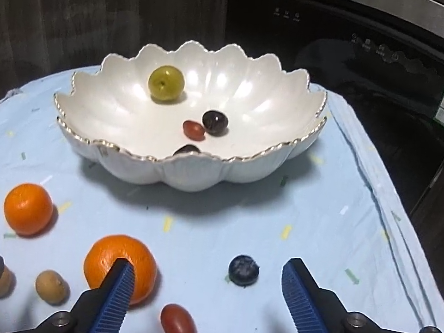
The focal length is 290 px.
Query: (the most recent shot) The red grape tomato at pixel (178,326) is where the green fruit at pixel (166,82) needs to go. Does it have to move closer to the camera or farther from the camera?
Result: closer
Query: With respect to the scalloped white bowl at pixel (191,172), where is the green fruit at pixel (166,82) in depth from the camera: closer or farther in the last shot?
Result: farther
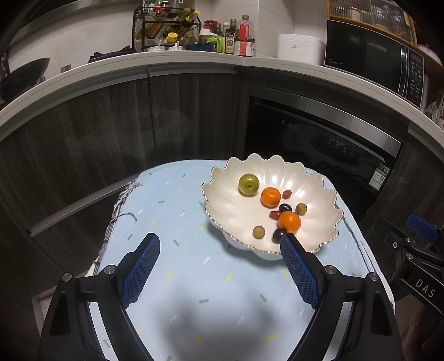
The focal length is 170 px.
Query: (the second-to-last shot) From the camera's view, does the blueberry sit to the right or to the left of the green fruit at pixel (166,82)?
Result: right
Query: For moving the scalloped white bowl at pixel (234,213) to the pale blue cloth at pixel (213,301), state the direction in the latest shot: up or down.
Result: down
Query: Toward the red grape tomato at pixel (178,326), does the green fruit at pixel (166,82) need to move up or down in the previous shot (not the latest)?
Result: down
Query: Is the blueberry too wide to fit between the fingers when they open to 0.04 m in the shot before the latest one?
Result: no
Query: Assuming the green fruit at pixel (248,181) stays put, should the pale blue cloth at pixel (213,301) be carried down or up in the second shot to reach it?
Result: up
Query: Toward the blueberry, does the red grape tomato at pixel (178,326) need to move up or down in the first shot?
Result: up
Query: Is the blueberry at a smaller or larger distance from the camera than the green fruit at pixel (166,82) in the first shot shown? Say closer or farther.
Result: closer
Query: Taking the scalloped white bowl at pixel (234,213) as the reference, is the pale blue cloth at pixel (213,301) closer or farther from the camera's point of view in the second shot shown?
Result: closer
